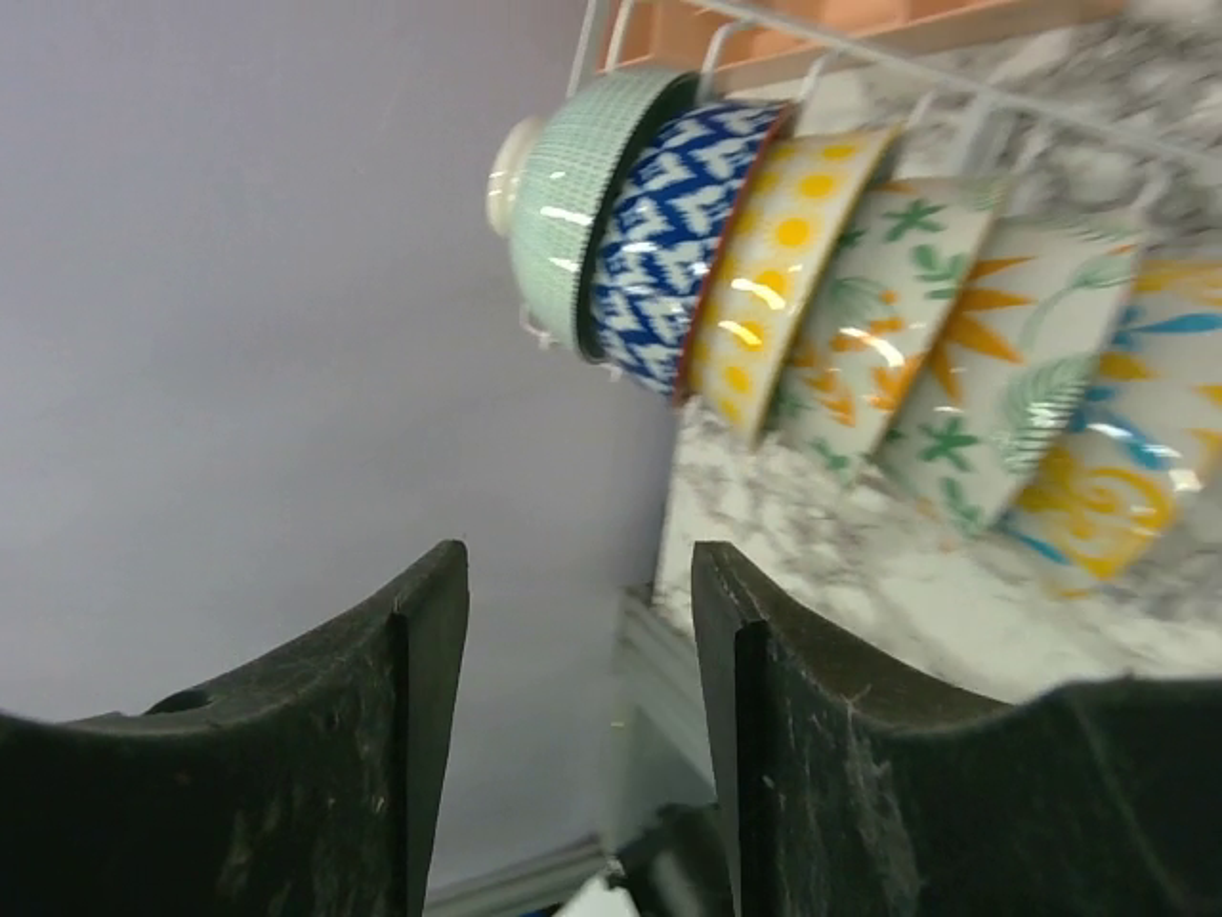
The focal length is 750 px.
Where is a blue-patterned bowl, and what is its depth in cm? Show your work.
Pixel: (673, 209)
Opposite edges: (618, 366), (725, 100)
Size in pixels = sqrt((725 - 618)**2 + (366 - 100)**2) = 287 px
Real size ~ 9.3 cm
Distance = focal length * real size / size in pixels = 750 * 9.3 / 287 = 24.3 cm
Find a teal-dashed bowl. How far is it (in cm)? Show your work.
Pixel: (583, 153)
Opposite edges: (540, 325), (632, 70)
Size in pixels = sqrt((632 - 540)**2 + (325 - 70)**2) = 271 px
Real size ~ 9.3 cm
Distance = focal length * real size / size in pixels = 750 * 9.3 / 271 = 25.7 cm
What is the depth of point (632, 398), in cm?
63.1
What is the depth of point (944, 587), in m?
0.401
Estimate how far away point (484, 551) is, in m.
0.610
